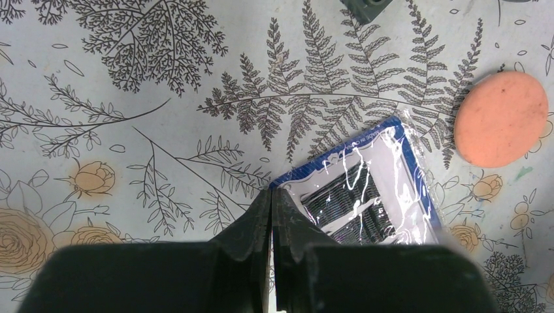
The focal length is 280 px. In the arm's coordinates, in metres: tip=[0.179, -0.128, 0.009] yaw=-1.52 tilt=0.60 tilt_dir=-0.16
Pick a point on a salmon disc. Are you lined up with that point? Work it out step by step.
Salmon disc: at (502, 119)
Where the gripper would land if lowered vertically: (273, 193)
Offset right in the image: about 0.122 m
Offset up in the image: about 0.040 m
Image right, in the arm's axes = (cos(yaw), sin(yaw)) = (cos(-1.52), sin(-1.52)) = (0.051, -0.999)
Image up, in the arm's axes = (-sin(yaw), cos(yaw)) = (0.999, 0.051)
Move = offset right * image right + offset up * image up = 0.122 * (0.051, -0.999) + 0.040 * (0.999, 0.051) = (0.046, -0.120) m
Goal = tip + move = (0.179, -0.128) + (0.046, -0.120) = (0.225, -0.248) m
Distance to move = sqrt(0.046^2 + (-0.120)^2) = 0.129 m
Lined up (within 0.02 m)? 0.129 >= 0.02, so no
